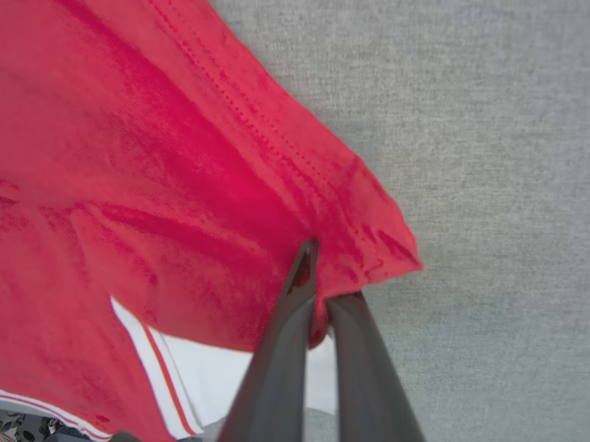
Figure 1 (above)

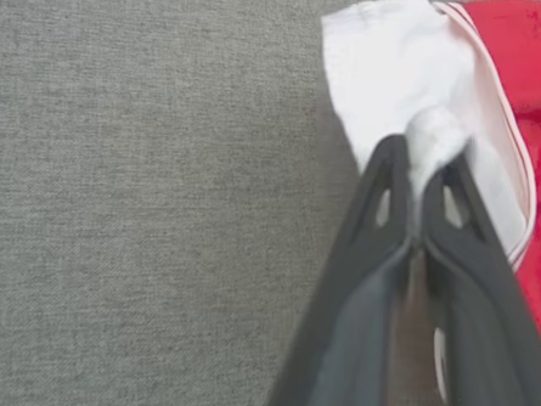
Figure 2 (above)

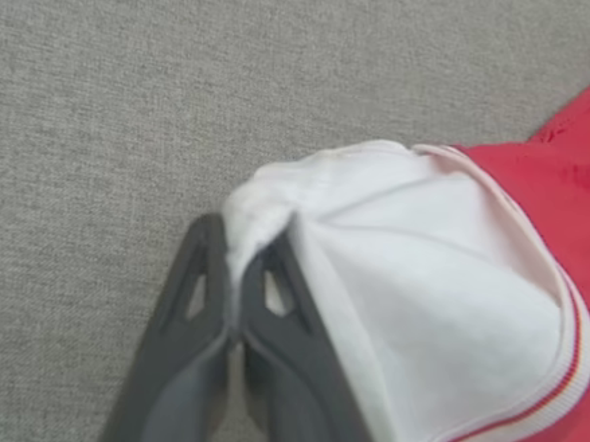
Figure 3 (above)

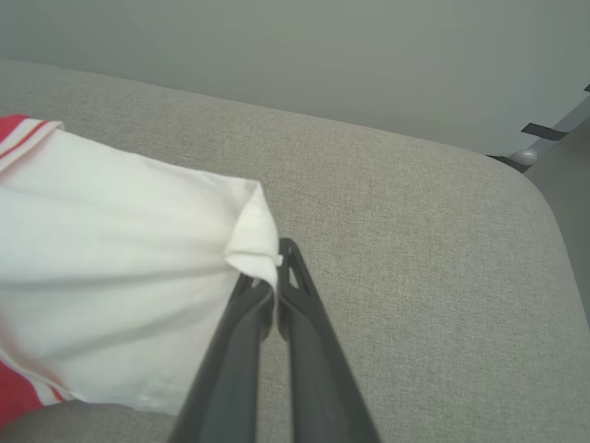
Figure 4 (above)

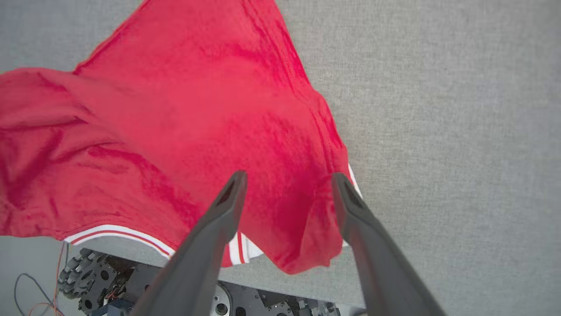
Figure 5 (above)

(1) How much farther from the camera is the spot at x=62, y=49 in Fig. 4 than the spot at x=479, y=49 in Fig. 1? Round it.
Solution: 44 cm
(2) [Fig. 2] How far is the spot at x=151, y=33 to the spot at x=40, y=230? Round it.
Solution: 8 cm
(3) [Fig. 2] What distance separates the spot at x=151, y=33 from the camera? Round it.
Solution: 24 cm
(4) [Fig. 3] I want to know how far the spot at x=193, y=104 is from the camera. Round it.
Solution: 22 cm
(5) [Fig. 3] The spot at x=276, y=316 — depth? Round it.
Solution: 8 cm
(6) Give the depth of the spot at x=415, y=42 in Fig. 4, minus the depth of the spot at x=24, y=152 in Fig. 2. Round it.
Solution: 22 cm
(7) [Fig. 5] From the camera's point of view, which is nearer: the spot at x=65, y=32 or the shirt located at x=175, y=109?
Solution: The shirt located at x=175, y=109
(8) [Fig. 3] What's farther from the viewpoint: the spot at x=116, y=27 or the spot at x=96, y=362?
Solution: The spot at x=116, y=27
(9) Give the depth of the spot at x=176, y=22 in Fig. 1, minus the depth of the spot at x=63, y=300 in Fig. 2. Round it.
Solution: -11 cm
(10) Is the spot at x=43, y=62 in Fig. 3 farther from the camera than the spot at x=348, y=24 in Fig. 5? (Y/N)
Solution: Y
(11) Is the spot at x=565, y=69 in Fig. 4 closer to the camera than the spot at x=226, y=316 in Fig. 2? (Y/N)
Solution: N
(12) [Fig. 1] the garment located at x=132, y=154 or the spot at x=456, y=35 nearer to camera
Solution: The spot at x=456, y=35
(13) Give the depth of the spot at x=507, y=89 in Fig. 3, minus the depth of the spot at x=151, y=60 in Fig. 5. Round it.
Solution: 11 cm
